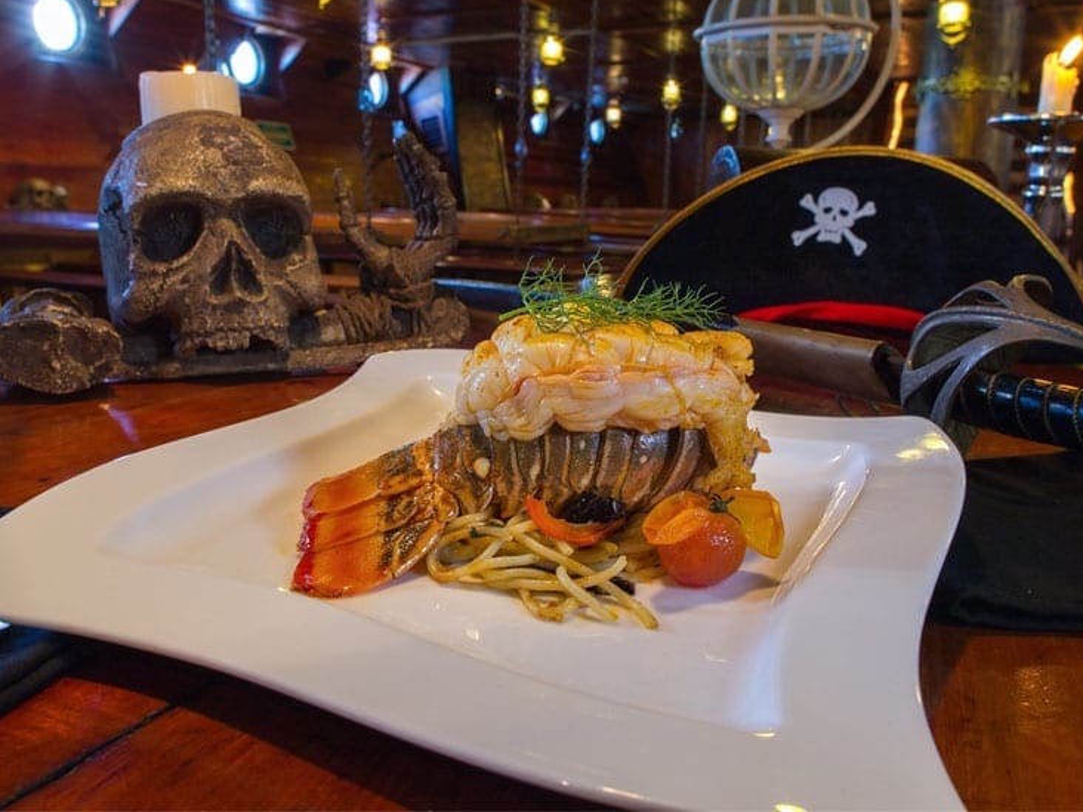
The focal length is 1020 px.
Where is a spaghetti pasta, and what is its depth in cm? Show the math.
Position in the image: (545, 568)
Edges: (438, 545), (654, 613)
Size in pixels = √((654 - 438)² + (613 - 545)²) = 226 px
True size ≈ 9.9 cm
Distance = focal length × true size / size in pixels = 1020 × 9.9 / 226 = 44.7 cm
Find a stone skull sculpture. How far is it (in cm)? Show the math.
Position in the image: (206, 235)
Edges: (156, 120), (253, 342)
Size in pixels = √((253 - 156)² + (342 - 120)²) = 242 px
True size ≈ 17.3 cm
Distance = focal length × true size / size in pixels = 1020 × 17.3 / 242 = 72.9 cm
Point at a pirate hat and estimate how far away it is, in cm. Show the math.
Position in the image: (851, 240)
Edges: (651, 240), (1060, 253)
Size in pixels = √((1060 - 651)² + (253 - 240)²) = 409 px
True size ≈ 31.5 cm
Distance = focal length × true size / size in pixels = 1020 × 31.5 / 409 = 78.6 cm
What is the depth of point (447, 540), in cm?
46.6
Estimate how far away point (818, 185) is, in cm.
79.1
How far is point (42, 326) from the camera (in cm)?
68.4
